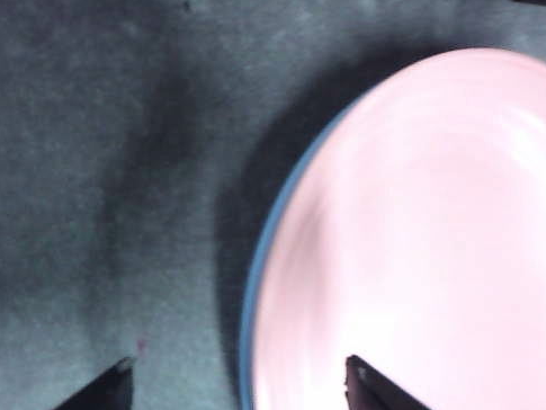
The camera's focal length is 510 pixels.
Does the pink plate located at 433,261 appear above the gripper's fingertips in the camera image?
yes
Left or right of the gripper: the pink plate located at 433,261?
right
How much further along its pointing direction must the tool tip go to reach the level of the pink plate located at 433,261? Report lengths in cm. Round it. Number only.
8
